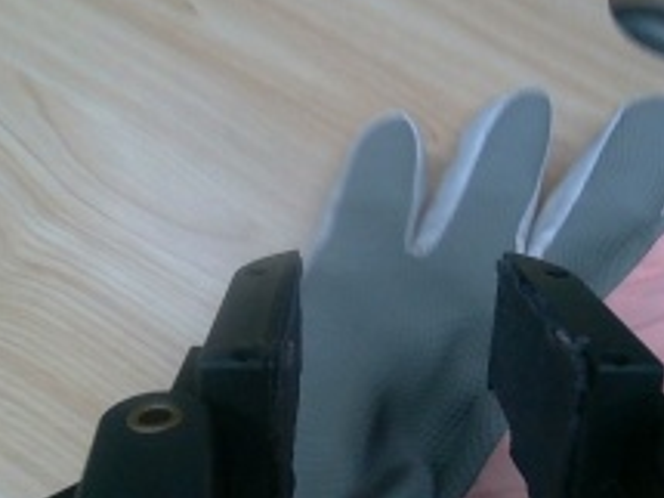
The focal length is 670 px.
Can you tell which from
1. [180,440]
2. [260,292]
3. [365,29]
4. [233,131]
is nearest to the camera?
[180,440]

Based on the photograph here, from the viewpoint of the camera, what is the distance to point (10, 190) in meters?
0.202

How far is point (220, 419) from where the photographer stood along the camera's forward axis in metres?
0.075

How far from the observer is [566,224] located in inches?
6.68

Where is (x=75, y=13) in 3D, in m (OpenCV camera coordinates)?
(-0.090, -0.082, 0.238)

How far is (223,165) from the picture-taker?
209mm

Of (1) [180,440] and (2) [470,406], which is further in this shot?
(2) [470,406]

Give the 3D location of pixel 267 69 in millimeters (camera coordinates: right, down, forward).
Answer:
(-22, -60, 229)

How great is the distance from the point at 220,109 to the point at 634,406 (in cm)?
17.4

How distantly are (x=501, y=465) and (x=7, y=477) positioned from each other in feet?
0.390

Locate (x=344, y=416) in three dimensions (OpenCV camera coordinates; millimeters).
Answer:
(3, 34, 134)

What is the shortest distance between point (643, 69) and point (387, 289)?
0.476 ft

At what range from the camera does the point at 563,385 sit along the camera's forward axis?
77 millimetres

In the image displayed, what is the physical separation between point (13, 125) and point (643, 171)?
187 millimetres

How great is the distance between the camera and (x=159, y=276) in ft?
0.622

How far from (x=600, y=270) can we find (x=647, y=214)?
23mm

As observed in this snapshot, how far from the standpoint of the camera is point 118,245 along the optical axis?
7.63 inches

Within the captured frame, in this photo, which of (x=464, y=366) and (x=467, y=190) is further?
(x=467, y=190)

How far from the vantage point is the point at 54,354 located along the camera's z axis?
0.582 feet

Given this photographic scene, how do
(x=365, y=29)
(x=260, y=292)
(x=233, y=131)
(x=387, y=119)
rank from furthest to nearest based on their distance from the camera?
(x=365, y=29), (x=233, y=131), (x=387, y=119), (x=260, y=292)

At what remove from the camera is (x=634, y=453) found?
0.242 feet

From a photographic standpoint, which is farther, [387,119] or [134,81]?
[134,81]

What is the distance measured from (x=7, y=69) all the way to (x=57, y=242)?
72 millimetres
